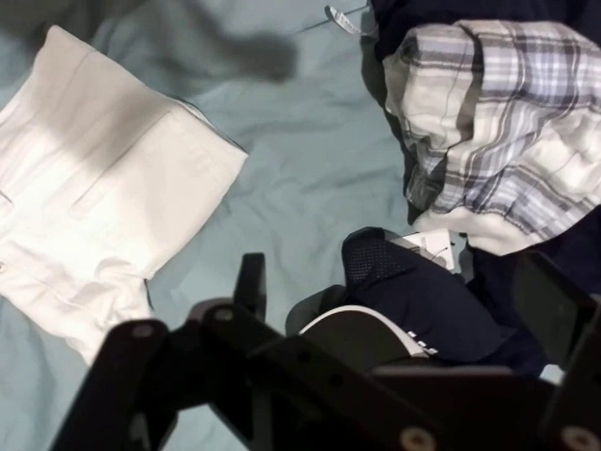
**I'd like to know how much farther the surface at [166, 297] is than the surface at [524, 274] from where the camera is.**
0.358 m

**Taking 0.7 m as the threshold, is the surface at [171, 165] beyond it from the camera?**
no

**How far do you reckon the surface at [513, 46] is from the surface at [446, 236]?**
0.223 m

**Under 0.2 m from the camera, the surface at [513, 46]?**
no

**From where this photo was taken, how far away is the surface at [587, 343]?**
0.096 m

